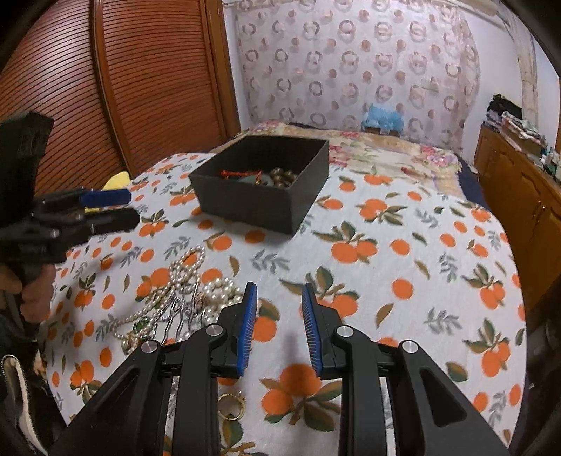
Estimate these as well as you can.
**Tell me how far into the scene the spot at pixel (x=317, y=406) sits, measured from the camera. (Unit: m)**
The camera is 0.105 m from the spot at pixel (x=317, y=406).

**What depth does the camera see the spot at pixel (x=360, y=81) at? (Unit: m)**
1.464 m, roughly.

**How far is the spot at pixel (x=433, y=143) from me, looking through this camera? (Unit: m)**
About 1.457 m from the camera.

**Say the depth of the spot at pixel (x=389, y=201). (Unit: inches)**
About 9.5 in from the camera.

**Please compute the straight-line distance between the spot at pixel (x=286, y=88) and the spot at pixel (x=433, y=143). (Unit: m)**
Just about 1.498 m.

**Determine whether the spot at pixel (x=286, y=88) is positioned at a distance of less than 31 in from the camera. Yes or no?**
no

